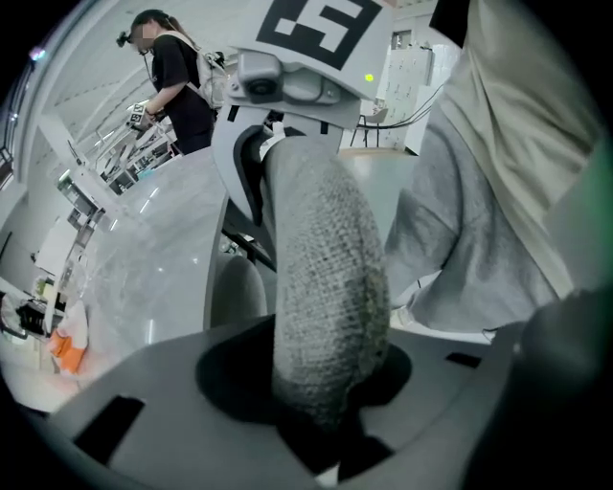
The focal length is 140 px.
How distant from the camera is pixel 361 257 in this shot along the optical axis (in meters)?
0.103

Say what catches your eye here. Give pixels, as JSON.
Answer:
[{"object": "chair backrest", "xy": [330, 287]}]

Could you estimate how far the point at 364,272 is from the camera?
103 millimetres

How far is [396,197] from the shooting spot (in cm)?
113.8
